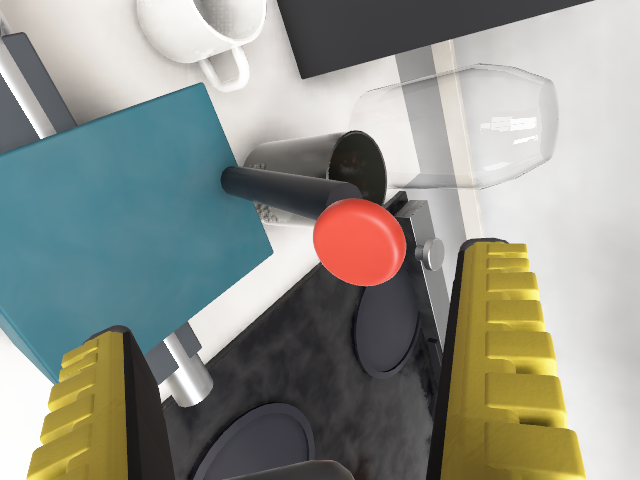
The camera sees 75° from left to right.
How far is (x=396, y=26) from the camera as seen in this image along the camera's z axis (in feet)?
1.443

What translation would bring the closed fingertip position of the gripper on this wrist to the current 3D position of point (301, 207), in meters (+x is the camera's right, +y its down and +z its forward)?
(-0.003, -0.043, 0.070)

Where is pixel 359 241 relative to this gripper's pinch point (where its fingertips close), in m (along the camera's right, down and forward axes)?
(0.021, -0.026, 0.011)

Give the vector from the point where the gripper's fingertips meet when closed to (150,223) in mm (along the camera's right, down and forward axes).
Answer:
(-101, -37, 125)

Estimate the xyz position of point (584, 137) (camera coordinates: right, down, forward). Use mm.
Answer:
(516, -200, 815)

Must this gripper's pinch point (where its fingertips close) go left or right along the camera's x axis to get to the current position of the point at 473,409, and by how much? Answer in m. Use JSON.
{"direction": "right", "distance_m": 0.033}

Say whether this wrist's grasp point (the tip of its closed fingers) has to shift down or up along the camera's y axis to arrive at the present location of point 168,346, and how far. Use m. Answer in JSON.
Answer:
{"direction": "down", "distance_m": 0.060}

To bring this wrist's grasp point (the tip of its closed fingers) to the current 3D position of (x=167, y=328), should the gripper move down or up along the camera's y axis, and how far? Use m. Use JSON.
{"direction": "down", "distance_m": 0.033}

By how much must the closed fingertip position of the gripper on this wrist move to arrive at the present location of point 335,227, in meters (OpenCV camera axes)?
(0.012, -0.031, 0.012)

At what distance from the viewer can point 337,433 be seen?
0.647 meters

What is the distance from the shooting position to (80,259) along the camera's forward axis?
23.7cm

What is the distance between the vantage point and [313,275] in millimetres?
583

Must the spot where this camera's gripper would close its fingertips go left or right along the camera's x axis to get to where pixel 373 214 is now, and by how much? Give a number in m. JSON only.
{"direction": "right", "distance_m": 0.025}

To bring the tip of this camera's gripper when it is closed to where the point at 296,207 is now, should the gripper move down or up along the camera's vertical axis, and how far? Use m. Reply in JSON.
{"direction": "up", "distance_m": 0.043}

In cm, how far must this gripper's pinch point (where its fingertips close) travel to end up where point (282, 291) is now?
42.2

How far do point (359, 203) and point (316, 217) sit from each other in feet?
0.190

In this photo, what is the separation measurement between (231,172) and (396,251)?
175mm

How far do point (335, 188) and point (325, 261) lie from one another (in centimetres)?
4.3

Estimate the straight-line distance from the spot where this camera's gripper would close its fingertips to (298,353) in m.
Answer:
0.451

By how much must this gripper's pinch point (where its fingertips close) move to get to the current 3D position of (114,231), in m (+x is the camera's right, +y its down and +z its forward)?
(-0.116, -0.032, 0.110)
